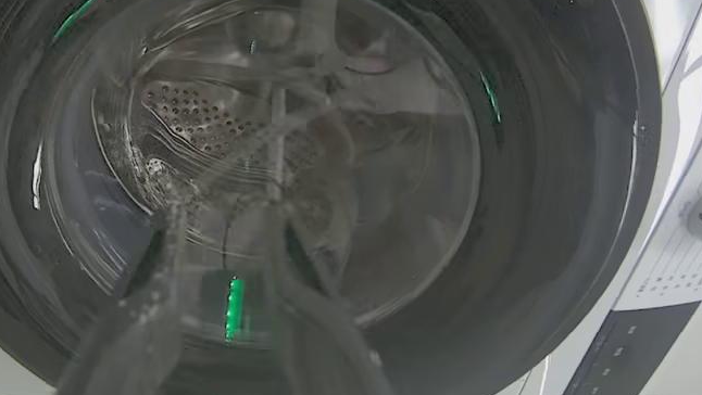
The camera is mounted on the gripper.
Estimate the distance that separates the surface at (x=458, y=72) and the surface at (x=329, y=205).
0.156 m

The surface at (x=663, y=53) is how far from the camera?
0.361 m

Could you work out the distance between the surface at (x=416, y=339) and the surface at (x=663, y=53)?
0.252 m

